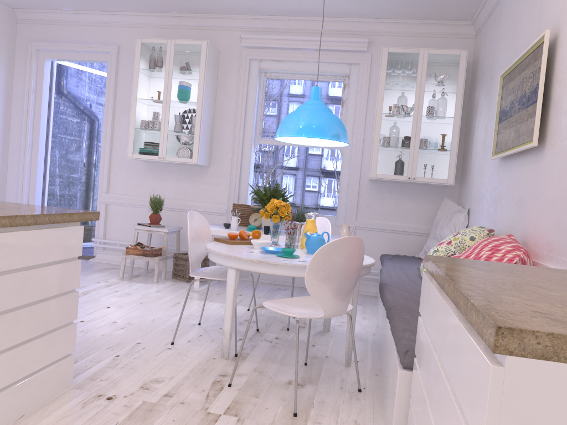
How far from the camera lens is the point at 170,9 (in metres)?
5.45

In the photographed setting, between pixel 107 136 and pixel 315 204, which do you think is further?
pixel 315 204

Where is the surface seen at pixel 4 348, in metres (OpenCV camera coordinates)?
(-1.08, 0.53, 1.91)

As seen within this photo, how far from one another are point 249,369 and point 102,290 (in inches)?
85.5

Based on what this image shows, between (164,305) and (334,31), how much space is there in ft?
11.1

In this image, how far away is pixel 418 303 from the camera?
2.67 m

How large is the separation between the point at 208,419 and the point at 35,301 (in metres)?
0.90

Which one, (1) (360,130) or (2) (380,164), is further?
(1) (360,130)

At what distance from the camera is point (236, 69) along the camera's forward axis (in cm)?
553

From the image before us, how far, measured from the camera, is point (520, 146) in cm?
293

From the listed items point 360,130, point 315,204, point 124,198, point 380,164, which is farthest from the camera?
point 315,204

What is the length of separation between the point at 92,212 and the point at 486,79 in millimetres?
3547

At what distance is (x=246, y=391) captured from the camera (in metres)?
2.49

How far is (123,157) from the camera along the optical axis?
228 inches

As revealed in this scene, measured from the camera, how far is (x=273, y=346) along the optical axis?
10.6 ft

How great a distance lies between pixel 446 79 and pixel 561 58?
225 centimetres

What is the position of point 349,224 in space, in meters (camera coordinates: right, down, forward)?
(0.72, 0.13, 5.35)

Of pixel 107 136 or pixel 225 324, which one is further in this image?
pixel 107 136

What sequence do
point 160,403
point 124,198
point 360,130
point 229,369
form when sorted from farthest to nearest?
point 124,198
point 360,130
point 229,369
point 160,403

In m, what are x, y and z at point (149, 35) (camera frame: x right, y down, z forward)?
(-1.56, -2.06, 5.70)

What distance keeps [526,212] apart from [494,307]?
88.0 inches

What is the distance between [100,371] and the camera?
8.46 feet

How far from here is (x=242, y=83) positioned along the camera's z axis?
5.51 meters
